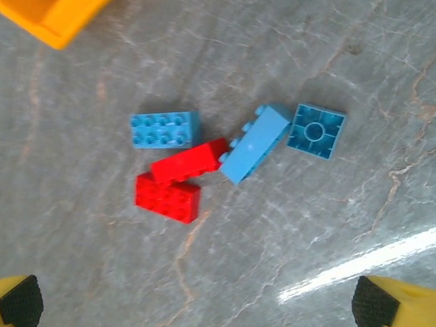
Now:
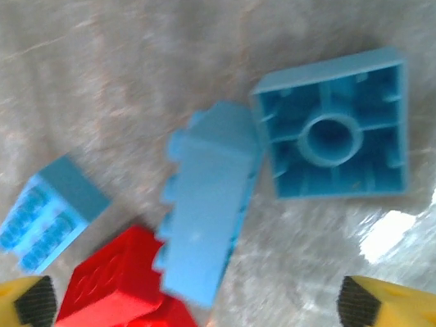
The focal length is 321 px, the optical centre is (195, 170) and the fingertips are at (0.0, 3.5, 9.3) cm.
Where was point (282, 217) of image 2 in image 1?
[277, 165]
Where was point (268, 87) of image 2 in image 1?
[304, 104]
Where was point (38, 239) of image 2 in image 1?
[155, 134]
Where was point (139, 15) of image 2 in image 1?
[268, 56]
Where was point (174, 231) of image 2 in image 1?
[239, 145]
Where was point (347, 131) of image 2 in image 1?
[321, 131]
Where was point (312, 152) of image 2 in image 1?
[306, 133]
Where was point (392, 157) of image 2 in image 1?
[329, 146]
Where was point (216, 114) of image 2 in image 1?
[279, 106]
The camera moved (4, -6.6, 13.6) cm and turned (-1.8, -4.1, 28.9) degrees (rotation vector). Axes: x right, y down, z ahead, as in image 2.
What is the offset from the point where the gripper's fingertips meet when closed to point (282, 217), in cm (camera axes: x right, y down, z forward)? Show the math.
Same point in image 1: (277, 165)
Lens distortion: small
Corrected for the turn = (277, 165) rotated by (1.8, 4.1, -28.9) degrees = (286, 109)
Shift in y = 109 - 217 = -108 px
Pixels from centre = 109 - 170 = -61 px
Depth = (focal length * move down - pixels from centre * move ahead) / shift = (321 * (-6.6) - (-61) * 13.6) / (-108) = (-2118.6 - (-829.6)) / (-108) = -1289 / (-108) = 11.9 cm
Right of the camera = (x - centre x) * depth / focal length = (282 - 195) * 11.9 / 321 = 3.2 cm
Down from the camera = (y - centre y) * depth / focal length = (217 - 170) * 11.9 / 321 = 1.7 cm
From the fingertips = (right, down, depth) - fingertips = (3.2, 1.7, 11.9) - (0.0, 3.5, 9.3) = (3.2, -1.8, 2.6) cm
Between the fingers? no
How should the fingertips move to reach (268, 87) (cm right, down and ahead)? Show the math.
Same point in image 1: (304, 104)
Lens distortion: small
Corrected for the turn = (304, 104) rotated by (1.8, 4.1, -28.9) degrees = (280, 40)
Shift in y = 40 - 87 = -47 px
Pixels from centre = 40 - 170 = -130 px
Depth = (focal length * move down - pixels from centre * move ahead) / shift = (321 * (-6.6) - (-130) * 13.6) / (-47) = (-2118.6 - (-1768)) / (-47) = -350.6 / (-47) = 7.5 cm
Right of the camera = (x - centre x) * depth / focal length = (268 - 195) * 7.5 / 321 = 1.7 cm
Down from the camera = (y - centre y) * depth / focal length = (87 - 170) * 7.5 / 321 = -1.9 cm
From the fingertips = (right, down, depth) - fingertips = (1.7, -1.9, 7.5) - (0.0, 3.5, 9.3) = (1.7, -5.4, -1.8) cm
Between the fingers? no
